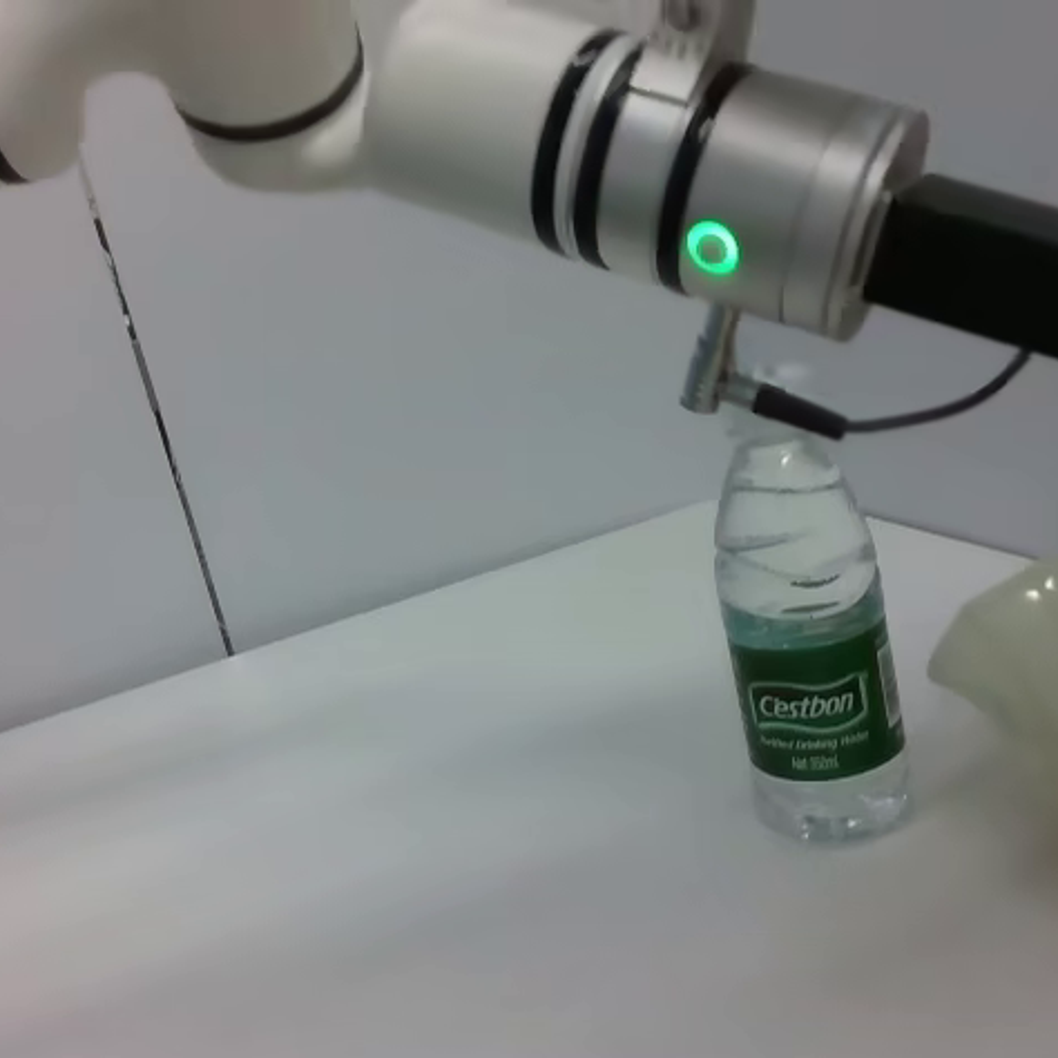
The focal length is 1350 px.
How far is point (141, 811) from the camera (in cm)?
68.7
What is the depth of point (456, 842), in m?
0.584
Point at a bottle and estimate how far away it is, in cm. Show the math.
Pixel: (797, 563)
Edges: (772, 428), (843, 839)
Span in the image = sqrt((843 - 772)**2 + (839 - 428)**2) = 417 px
Physical span ~ 16.1 cm
Depth = focal length * physical span / span in the image = 1350 * 16.1 / 417 = 52.1 cm
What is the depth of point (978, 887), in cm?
47.1
